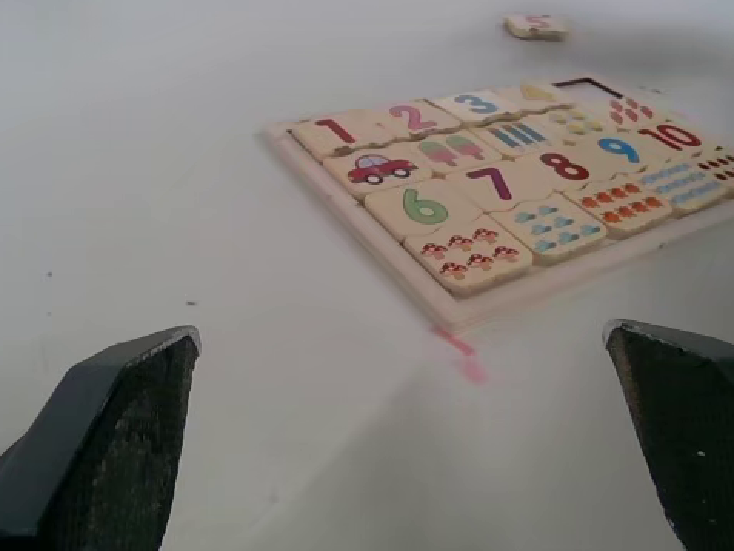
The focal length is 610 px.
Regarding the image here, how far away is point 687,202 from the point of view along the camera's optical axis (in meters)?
0.241

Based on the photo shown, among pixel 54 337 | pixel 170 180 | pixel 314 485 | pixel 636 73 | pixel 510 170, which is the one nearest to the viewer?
pixel 314 485

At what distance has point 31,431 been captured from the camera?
0.063 metres

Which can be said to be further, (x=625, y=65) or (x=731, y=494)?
(x=625, y=65)

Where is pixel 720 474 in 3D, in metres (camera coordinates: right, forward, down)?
(0.043, 0.075, 0.024)

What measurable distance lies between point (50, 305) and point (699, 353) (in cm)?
15.4

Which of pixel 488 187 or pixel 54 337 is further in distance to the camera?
pixel 488 187

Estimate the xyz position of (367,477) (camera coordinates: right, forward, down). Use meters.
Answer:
(0.000, 0.136, 0.045)

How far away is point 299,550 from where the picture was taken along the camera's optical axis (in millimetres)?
121

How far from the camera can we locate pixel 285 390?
152 millimetres

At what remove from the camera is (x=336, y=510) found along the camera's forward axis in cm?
12.9

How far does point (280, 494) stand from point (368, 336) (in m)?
0.054

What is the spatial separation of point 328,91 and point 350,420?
18.8 centimetres

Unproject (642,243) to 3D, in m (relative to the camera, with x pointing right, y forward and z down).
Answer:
(0.099, 0.220, -0.011)

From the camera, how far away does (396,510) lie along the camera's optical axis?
0.429 ft

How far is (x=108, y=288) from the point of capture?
0.171 metres

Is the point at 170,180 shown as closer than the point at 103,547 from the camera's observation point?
No

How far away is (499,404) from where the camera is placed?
6.21 inches

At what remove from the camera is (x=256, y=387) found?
0.496ft

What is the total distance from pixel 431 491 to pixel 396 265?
3.09 inches

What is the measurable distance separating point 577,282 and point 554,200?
0.139ft

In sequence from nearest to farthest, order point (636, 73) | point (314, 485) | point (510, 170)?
point (314, 485) < point (510, 170) < point (636, 73)

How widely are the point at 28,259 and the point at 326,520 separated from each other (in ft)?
0.388
